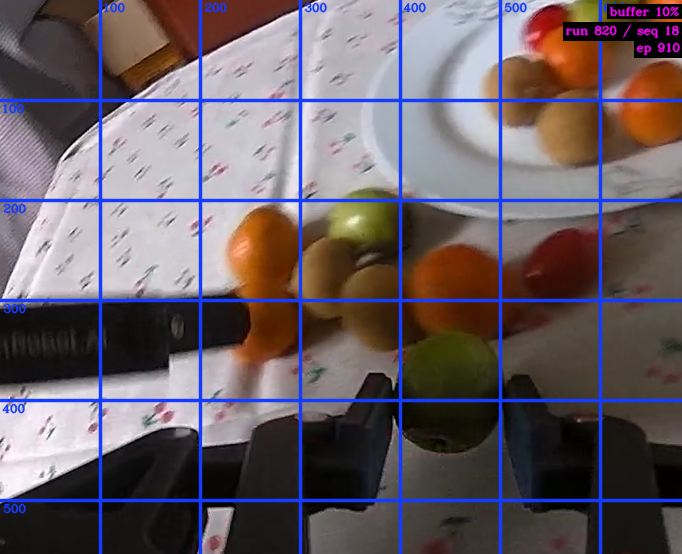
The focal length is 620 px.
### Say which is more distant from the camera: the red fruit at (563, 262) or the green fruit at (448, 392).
That would be the red fruit.

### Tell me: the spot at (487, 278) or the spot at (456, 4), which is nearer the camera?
The spot at (487, 278) is nearer the lens.

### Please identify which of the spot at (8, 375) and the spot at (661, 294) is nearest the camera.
That would be the spot at (8, 375).

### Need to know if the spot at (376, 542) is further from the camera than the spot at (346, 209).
no

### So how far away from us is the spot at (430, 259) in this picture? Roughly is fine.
It's roughly 20 centimetres from the lens.

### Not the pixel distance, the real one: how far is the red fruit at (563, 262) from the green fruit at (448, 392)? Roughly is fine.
Straight line: 8 centimetres.

